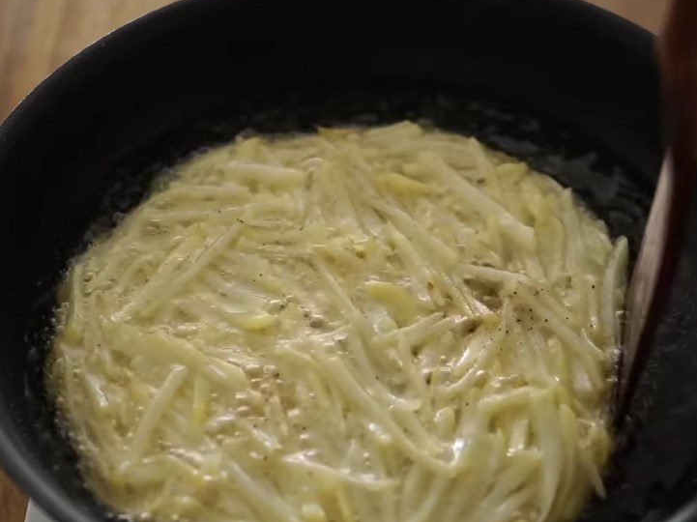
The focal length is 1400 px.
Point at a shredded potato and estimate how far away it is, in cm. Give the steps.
Position in the image: (347, 359)
Edges: (53, 370), (618, 343)
Size in pixels = √((618 - 53)² + (370 - 343)²) = 566 px
Physical size ≈ 18.5 cm
Depth = focal length × physical size / size in pixels = 1400 × 18.5 / 566 = 45.8 cm
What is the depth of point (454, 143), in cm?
52.3
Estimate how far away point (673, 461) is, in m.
0.442
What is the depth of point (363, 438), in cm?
43.8
